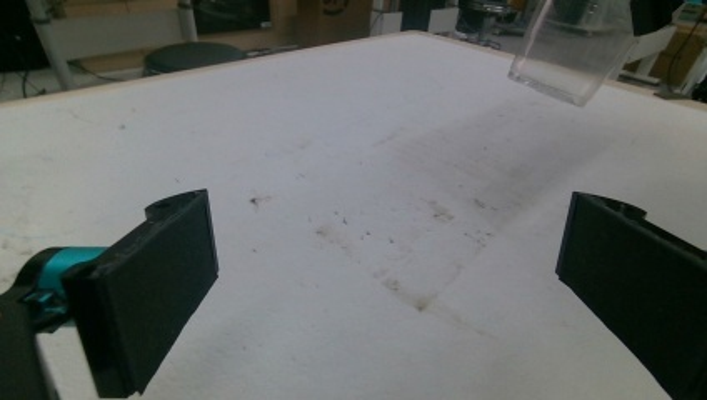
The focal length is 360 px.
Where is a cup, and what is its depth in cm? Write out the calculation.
Pixel: (572, 50)
Opposite edges: (531, 22), (619, 61)
Apparent size = √((619 - 531)² + (61 - 22)²) = 96 px
Actual size ≈ 5.3 cm
Depth = focal length × actual size / apparent size = 360 × 5.3 / 96 = 19.9 cm
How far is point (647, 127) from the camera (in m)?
0.37
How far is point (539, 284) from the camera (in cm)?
18.9
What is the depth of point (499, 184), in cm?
26.3
